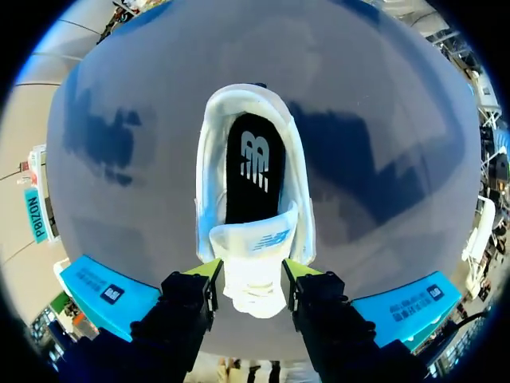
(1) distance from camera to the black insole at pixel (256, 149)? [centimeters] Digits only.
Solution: 16.0
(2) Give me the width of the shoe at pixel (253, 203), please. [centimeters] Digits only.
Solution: 8.9
